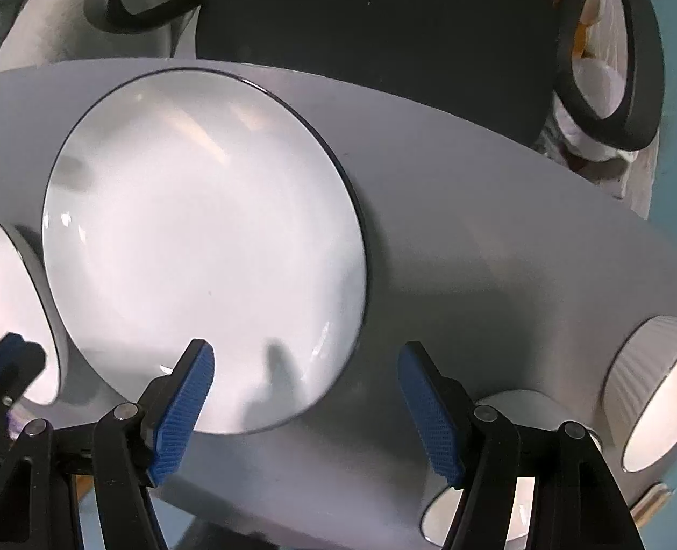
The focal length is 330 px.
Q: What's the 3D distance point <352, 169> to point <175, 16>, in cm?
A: 37.1
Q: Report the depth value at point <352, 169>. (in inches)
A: 5.6
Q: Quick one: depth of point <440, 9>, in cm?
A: 28.5
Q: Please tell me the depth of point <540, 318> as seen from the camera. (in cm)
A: 15.8
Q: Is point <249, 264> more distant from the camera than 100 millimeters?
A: Yes.
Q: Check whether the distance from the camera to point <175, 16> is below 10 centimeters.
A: No.
